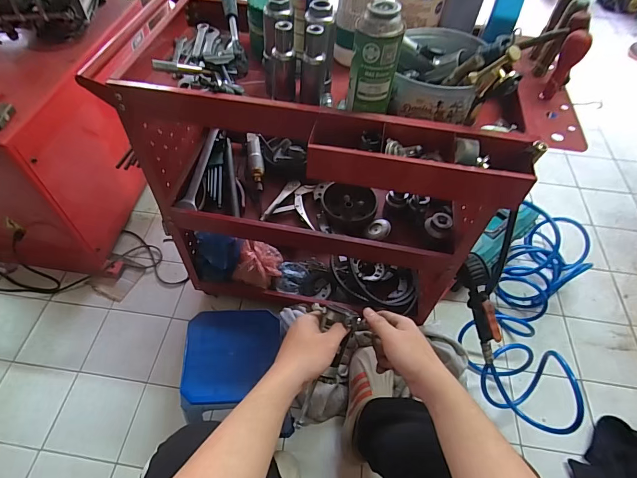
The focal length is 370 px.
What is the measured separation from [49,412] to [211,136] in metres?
0.865

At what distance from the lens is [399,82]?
61.4cm

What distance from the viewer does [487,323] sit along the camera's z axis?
863mm

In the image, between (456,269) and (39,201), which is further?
(39,201)

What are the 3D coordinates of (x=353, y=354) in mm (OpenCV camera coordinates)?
(94, 323, 1021)

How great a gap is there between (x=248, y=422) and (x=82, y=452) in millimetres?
780

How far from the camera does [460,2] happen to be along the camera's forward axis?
727 mm

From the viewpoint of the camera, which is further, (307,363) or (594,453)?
(594,453)

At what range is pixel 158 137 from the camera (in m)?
0.793

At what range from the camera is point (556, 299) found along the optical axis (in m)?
1.288

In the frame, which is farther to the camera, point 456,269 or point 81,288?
point 81,288

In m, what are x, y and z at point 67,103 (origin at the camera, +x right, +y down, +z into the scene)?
(-0.835, -0.445, 1.209)

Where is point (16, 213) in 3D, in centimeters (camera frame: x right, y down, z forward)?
(-89.7, -7.5, 104.8)

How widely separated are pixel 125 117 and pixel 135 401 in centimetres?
74.7

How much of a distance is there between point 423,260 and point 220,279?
612mm

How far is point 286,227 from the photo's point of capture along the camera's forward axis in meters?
0.832

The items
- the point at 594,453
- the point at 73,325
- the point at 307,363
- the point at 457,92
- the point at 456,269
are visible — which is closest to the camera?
the point at 307,363

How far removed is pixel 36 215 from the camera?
3.487 ft

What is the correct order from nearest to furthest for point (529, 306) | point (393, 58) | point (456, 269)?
point (393, 58), point (456, 269), point (529, 306)

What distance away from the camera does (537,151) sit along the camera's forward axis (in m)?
0.550

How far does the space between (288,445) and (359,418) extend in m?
0.205

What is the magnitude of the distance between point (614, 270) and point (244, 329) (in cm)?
135.6

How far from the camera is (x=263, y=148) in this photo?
1.024 meters
